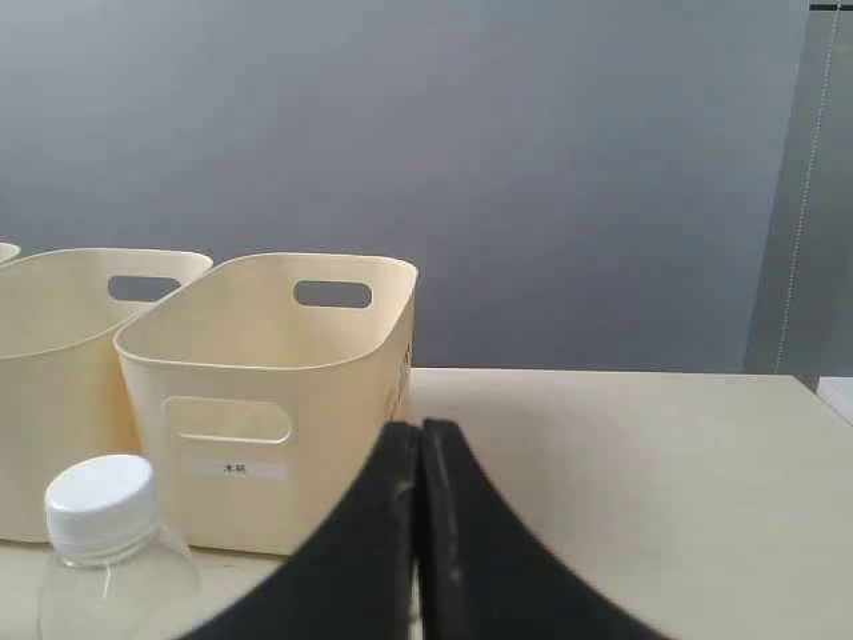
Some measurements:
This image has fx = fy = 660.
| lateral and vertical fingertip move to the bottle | 0.11 m to the left, then 0.11 m down |
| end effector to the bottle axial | 0.09 m |
